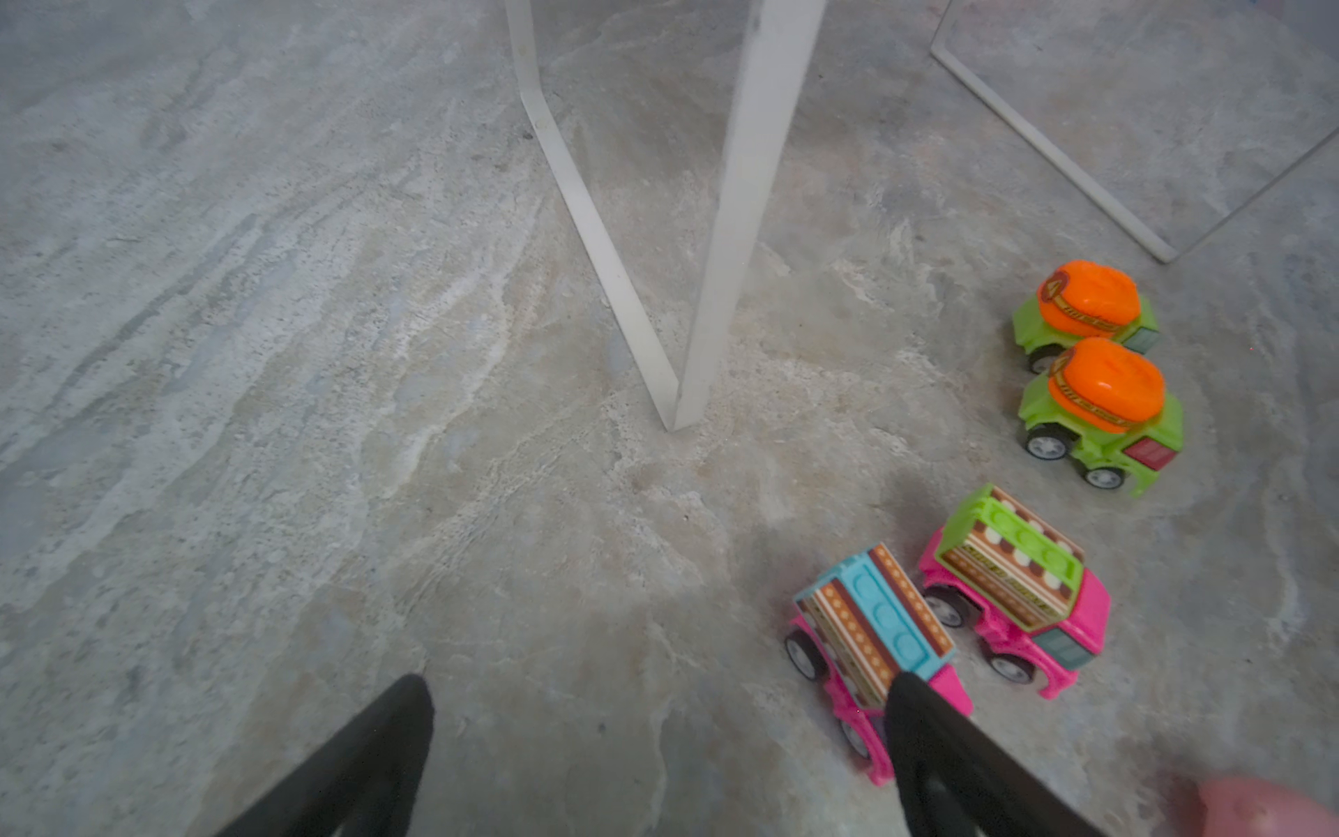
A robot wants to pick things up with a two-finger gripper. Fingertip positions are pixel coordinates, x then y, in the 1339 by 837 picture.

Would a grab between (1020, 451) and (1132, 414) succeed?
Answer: Yes

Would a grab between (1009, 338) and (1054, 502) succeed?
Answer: No

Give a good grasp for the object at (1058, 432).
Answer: [[969, 392], [1186, 478]]

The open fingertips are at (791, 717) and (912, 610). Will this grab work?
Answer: Yes

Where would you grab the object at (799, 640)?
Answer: [[778, 548], [946, 762]]

